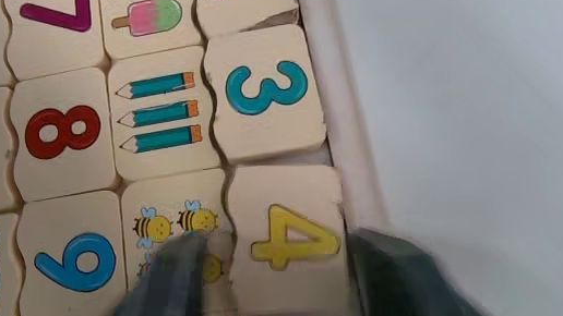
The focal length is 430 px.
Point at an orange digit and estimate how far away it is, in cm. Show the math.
Pixel: (39, 148)
Endpoints: (25, 140), (99, 118)
Size in the image = sqrt((99 - 25)^2 + (140 - 118)^2) = 77 px
Real size: about 2.1 cm
Distance = focal length * real size / size in the image = 430 * 2.1 / 77 = 11.7 cm
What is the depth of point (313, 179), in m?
0.107
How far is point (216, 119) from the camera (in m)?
0.113
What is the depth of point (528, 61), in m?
0.116
